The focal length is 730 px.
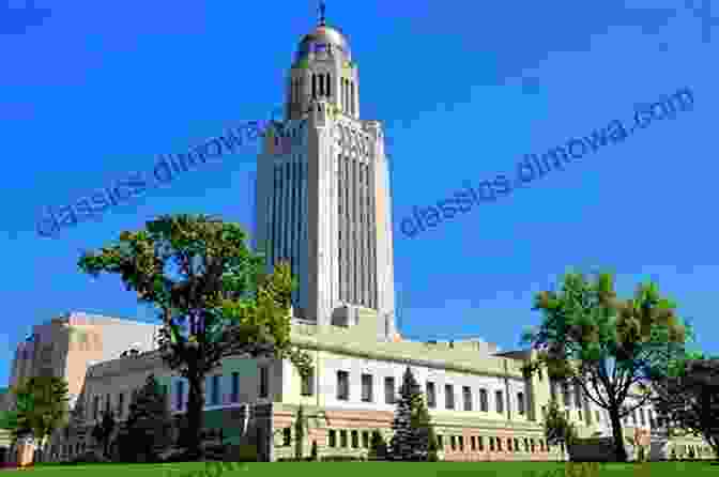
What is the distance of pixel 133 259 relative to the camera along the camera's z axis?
38.1 meters

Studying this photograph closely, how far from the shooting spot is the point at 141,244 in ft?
125

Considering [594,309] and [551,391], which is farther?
[551,391]

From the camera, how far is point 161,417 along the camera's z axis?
5319 cm

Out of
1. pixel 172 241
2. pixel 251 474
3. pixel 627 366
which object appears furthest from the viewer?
pixel 627 366

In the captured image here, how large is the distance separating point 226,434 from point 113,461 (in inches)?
371

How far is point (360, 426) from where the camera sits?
173 feet

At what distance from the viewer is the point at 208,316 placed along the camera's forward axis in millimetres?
38344

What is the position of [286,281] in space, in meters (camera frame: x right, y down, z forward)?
(-4.06, 2.40, 40.28)

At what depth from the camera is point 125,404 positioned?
65.5m

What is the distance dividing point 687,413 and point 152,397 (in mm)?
39653

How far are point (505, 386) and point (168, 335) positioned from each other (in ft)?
129

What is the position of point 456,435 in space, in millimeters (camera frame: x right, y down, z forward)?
(7911, 16128, 59406)

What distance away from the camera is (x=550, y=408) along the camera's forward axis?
70312 mm

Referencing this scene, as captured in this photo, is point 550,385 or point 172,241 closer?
point 172,241

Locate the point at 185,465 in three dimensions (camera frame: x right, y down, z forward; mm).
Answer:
(-7316, 9567, 30594)

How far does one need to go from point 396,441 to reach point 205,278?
18.5m

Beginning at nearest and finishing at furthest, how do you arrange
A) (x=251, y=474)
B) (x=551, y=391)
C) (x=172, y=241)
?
1. (x=251, y=474)
2. (x=172, y=241)
3. (x=551, y=391)

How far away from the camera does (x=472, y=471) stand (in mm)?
24797

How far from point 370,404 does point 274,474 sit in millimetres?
33110

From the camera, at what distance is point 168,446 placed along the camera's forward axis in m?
53.9

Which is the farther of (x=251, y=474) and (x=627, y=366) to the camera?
(x=627, y=366)

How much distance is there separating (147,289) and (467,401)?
114 feet
